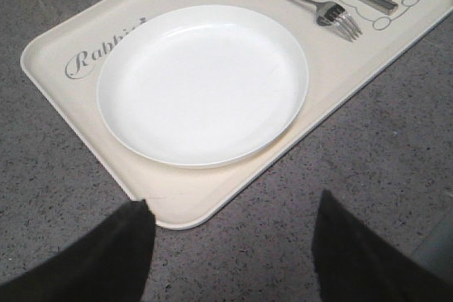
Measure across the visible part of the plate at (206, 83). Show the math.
Physical size: about 18.1 cm
Edge pixels: (97, 86), (307, 86)
Apparent size = 307 - 97 = 210 px
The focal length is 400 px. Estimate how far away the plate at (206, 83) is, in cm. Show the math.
Depth = focal length * physical size / apparent size = 400 * 18.1 / 210 = 34.5 cm
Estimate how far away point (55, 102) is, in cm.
36.8
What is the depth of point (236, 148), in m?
0.328
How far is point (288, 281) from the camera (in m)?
0.271
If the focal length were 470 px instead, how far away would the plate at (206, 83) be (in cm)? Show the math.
Depth = focal length * physical size / apparent size = 470 * 18.1 / 210 = 40.5 cm
